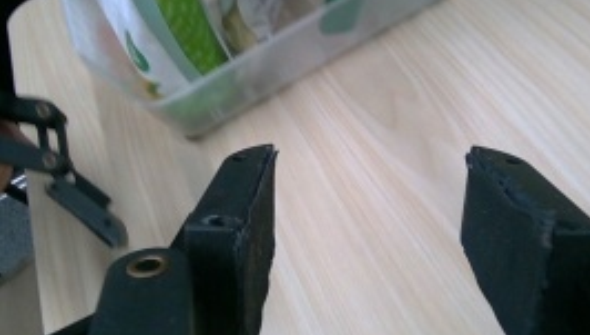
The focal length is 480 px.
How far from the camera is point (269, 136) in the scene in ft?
1.012

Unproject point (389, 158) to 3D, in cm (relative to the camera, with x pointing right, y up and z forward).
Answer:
(5.4, 0.5, 27.3)

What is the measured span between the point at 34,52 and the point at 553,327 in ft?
1.541

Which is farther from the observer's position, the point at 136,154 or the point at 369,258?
the point at 136,154

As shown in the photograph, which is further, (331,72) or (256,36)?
(331,72)

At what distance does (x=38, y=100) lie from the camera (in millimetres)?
223

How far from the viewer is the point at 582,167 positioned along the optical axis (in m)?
0.234

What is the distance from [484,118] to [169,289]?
23.8 centimetres

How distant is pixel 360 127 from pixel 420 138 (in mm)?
37

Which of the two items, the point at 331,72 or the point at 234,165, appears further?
the point at 331,72

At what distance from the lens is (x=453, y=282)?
229mm

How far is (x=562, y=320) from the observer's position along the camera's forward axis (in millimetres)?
73

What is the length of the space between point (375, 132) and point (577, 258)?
0.218 m

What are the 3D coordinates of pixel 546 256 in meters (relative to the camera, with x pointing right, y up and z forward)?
(0.038, -0.013, 0.070)

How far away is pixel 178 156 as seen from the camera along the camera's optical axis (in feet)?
1.064

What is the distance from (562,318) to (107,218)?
7.38 inches

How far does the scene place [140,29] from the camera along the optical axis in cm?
26.2

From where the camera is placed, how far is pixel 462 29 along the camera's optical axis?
0.981ft

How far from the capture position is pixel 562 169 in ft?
0.777

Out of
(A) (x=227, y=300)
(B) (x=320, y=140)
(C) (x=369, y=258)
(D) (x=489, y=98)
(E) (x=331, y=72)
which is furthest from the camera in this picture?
(E) (x=331, y=72)

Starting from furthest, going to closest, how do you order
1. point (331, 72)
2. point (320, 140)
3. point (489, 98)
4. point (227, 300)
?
point (331, 72) → point (320, 140) → point (489, 98) → point (227, 300)

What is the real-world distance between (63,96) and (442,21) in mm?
297

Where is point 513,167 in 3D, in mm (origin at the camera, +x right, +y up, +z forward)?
(42, 0, 91)
